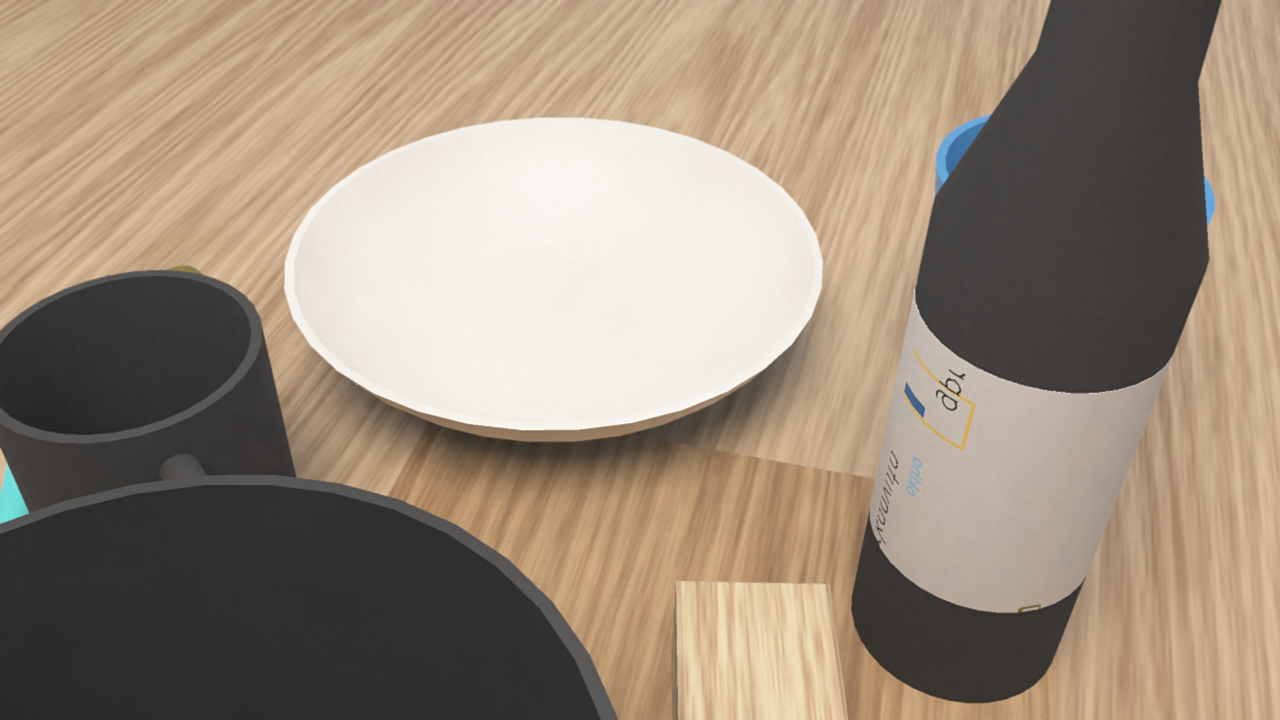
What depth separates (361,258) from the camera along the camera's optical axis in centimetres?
45.9

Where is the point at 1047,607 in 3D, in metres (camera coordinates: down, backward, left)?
(0.064, -0.316, -0.105)

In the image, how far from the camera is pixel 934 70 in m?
0.63

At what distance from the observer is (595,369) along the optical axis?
438 mm

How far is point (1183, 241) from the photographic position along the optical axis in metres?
0.25

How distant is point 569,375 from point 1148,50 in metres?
0.25

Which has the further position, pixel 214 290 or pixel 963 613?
pixel 214 290

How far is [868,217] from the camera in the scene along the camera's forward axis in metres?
0.53

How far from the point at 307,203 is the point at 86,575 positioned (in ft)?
0.92

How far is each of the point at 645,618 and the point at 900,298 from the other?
189mm

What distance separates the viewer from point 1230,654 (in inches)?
13.97

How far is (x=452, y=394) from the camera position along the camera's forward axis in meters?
0.42

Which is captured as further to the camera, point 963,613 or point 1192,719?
point 1192,719

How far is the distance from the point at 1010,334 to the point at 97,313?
0.26 meters

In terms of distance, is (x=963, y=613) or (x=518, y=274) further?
(x=518, y=274)

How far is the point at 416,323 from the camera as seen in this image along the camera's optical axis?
455mm

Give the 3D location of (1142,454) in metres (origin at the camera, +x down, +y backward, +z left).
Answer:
(0.032, -0.418, -0.172)
